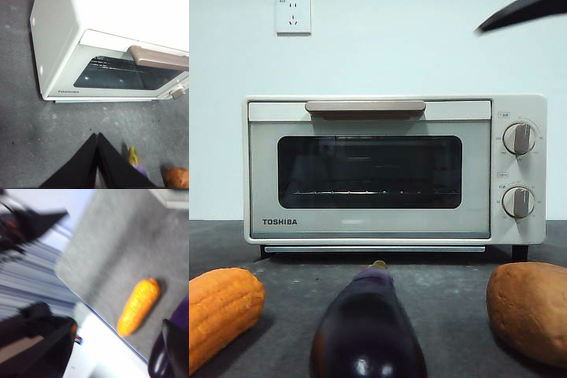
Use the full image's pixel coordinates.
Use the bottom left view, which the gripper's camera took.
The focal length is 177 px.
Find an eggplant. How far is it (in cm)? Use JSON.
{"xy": [188, 309], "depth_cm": 27.6}
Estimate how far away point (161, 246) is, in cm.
40.6
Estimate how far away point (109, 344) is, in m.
0.422
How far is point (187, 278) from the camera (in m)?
0.338
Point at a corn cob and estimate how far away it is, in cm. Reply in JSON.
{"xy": [139, 305], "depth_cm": 34.9}
